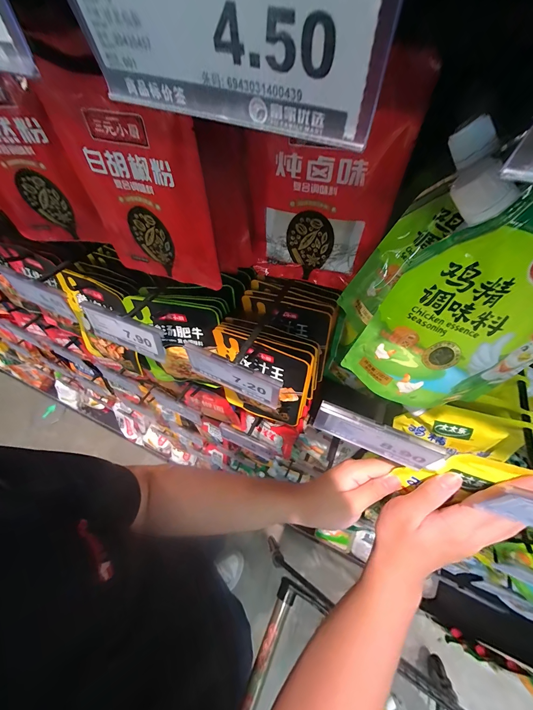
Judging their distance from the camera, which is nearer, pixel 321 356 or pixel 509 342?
pixel 509 342

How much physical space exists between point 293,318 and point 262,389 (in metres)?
0.154

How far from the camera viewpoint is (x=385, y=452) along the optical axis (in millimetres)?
242

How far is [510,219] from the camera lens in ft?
0.408

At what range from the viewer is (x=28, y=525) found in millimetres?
221

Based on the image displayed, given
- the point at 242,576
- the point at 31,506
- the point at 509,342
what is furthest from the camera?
the point at 242,576

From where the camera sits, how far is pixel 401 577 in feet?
0.853

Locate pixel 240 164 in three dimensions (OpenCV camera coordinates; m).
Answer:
(-0.020, -0.149, 0.211)

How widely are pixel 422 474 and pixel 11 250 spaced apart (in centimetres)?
66.0

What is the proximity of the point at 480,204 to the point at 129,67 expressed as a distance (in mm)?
151

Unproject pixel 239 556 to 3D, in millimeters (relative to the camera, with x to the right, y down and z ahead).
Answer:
(-119, 890, 1188)

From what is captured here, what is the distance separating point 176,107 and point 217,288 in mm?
182

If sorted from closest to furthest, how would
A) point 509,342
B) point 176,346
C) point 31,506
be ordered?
point 509,342 < point 31,506 < point 176,346

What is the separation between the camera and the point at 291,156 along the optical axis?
0.670ft

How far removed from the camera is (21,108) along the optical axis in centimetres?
21.1

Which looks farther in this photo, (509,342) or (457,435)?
(457,435)

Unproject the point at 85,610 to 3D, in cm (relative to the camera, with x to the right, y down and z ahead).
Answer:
(-14.6, 20.7, 21.7)

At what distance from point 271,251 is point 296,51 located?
20.8 centimetres

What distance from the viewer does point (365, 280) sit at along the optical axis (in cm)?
23.3

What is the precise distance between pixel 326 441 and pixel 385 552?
246 mm

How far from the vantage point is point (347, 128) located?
0.257 feet

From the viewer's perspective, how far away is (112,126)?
0.603 feet

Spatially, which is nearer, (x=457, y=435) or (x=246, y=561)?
(x=457, y=435)
